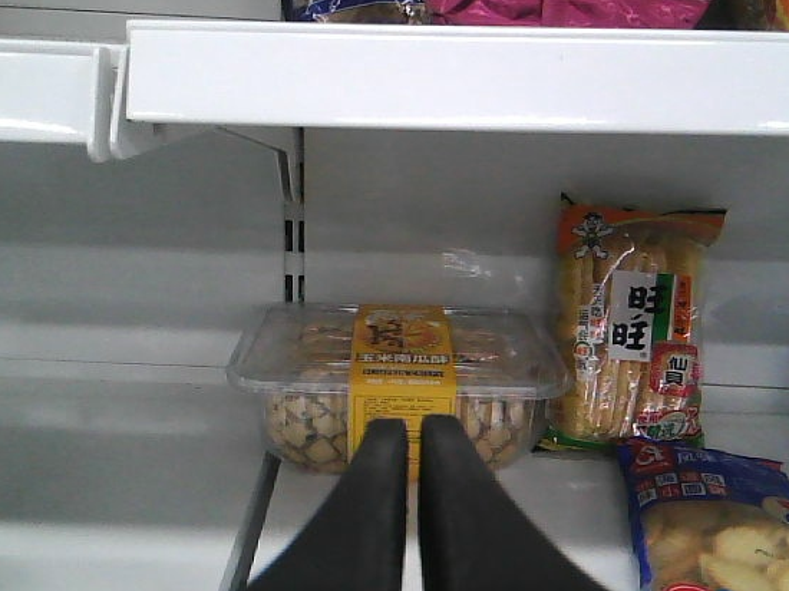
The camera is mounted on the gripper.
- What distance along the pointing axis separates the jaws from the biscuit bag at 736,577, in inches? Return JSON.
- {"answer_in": 8.0}
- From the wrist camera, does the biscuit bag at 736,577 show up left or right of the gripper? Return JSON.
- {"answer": "right"}
